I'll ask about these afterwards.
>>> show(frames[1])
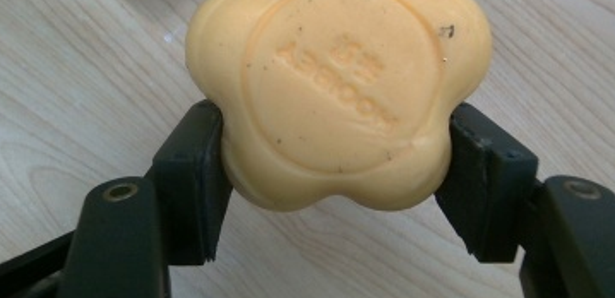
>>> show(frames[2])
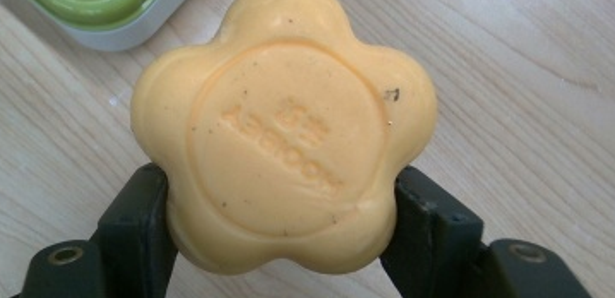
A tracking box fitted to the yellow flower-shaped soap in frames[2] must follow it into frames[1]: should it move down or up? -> up
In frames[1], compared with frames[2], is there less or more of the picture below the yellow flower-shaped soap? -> more
